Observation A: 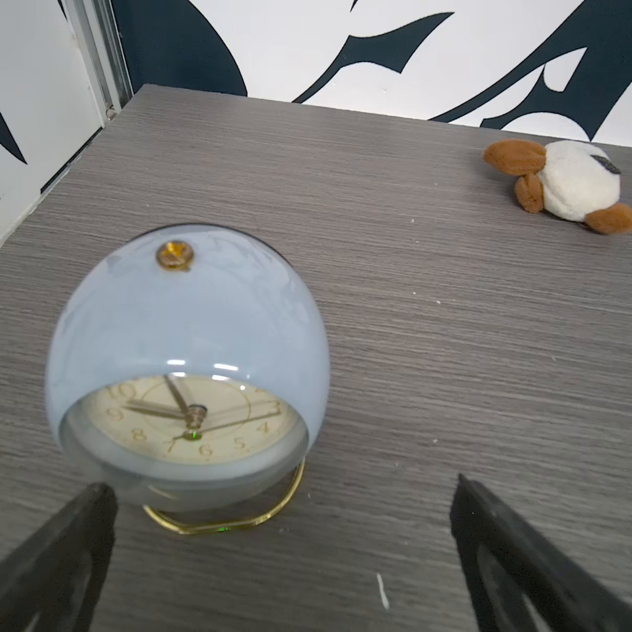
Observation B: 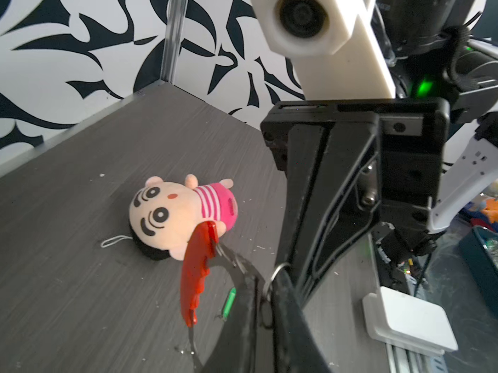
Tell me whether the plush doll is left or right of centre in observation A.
Right

